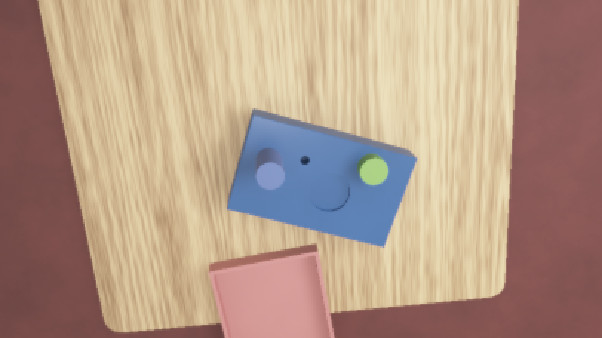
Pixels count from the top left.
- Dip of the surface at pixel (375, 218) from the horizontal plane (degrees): 0
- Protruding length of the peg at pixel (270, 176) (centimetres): 3.9
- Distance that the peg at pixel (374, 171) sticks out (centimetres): 1.3
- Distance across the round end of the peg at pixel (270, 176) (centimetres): 2.3
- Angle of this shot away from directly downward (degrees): 20
